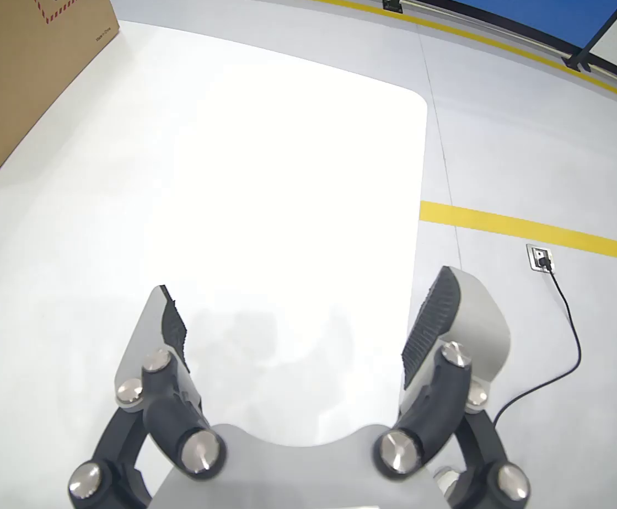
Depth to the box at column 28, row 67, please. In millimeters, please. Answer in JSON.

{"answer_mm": 256}

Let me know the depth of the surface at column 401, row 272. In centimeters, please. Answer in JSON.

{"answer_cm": 26.0}

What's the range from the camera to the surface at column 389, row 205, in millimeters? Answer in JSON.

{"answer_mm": 292}

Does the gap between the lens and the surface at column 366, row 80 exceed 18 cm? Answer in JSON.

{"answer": true}

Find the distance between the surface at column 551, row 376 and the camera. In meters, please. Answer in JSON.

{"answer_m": 0.788}

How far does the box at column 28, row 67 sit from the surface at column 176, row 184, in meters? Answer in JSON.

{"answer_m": 0.205}

